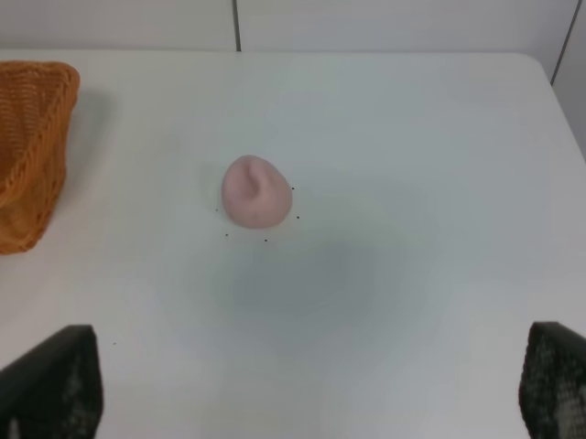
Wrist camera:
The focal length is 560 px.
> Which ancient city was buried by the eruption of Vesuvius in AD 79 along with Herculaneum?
Pompeii
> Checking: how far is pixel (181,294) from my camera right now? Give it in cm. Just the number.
45.4
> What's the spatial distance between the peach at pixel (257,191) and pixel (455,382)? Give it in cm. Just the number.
22.2
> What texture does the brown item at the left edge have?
It has a woven, wicker-like texture.
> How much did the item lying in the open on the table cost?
Can't tell from the photo.
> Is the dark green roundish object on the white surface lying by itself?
Yes, but it's pink, not dark green.
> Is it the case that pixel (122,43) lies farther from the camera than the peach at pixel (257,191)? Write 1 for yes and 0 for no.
1
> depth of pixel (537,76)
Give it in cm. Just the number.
65.5
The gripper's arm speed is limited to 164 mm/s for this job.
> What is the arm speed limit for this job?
The arm speed is limited to 164 mm/s.
